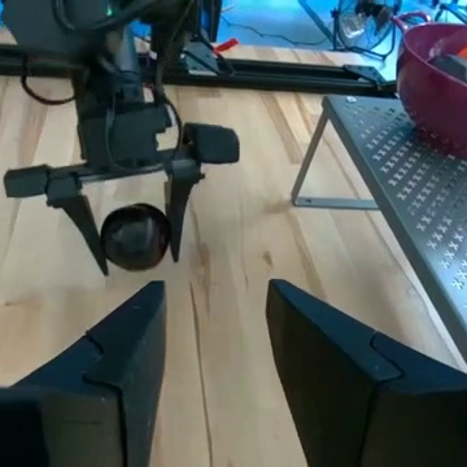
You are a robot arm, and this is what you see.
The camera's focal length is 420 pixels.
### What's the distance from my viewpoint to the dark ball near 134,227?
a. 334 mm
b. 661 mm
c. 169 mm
a

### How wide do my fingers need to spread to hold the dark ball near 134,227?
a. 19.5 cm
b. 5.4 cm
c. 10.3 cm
b

